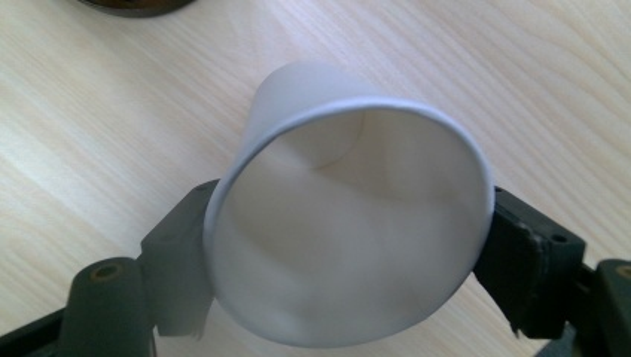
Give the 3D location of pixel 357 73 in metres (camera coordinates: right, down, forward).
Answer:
(0.023, -0.057, 0.175)

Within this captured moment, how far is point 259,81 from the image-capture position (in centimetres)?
17.2

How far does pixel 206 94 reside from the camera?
171mm

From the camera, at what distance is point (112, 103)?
0.556 ft

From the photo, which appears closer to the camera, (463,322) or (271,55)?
(271,55)

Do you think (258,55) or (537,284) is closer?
(537,284)

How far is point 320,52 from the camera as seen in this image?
0.172m

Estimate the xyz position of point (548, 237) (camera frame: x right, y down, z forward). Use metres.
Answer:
(0.048, 0.012, 0.066)

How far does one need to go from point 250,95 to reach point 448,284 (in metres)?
0.133

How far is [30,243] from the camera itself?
17.6 cm

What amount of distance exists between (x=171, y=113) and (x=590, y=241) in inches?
10.06

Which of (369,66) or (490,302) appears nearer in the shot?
(369,66)

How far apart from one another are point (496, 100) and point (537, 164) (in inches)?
1.80

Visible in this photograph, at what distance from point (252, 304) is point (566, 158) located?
0.654 feet

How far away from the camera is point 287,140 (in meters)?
0.173

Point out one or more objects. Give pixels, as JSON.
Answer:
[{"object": "single white paper cup", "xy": [350, 229]}]

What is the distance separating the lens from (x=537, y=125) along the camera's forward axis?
18.4 centimetres

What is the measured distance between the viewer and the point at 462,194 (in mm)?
83
